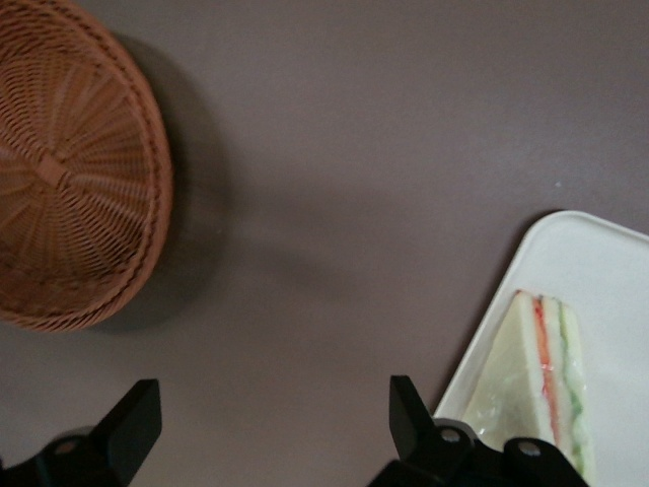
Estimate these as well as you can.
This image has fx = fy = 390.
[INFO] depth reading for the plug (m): no plug visible
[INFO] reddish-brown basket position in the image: (71,174)
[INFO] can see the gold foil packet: 0
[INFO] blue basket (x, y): not visible
